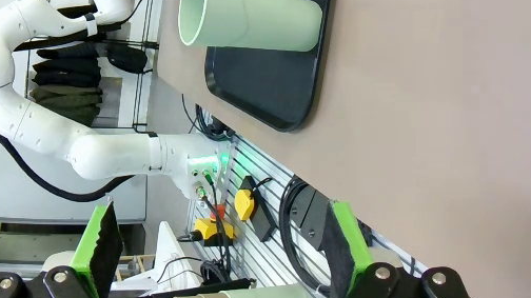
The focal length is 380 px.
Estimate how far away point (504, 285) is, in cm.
21.0
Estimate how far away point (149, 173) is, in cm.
97.9
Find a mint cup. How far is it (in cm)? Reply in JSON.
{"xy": [227, 10], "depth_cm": 38.3}
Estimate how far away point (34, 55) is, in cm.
384.8
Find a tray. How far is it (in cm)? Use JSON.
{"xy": [271, 83], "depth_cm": 55.2}
